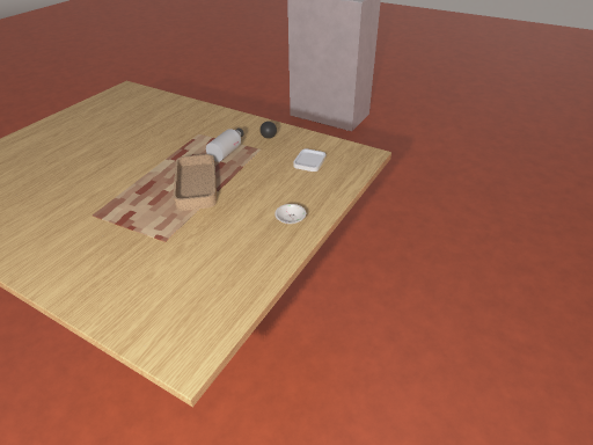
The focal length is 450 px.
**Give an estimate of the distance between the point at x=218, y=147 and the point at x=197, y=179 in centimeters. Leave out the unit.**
11.9

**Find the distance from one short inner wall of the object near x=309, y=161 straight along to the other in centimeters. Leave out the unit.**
8.8

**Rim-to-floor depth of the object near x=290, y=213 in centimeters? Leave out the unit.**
1.7

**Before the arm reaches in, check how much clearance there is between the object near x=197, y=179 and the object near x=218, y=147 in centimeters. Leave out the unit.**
2.0

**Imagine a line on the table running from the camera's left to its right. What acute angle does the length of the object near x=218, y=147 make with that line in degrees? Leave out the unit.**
62

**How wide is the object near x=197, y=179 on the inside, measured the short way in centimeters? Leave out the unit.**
10.0

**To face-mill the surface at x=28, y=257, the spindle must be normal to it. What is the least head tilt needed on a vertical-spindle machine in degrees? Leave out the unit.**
0

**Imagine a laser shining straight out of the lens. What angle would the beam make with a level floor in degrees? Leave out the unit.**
40

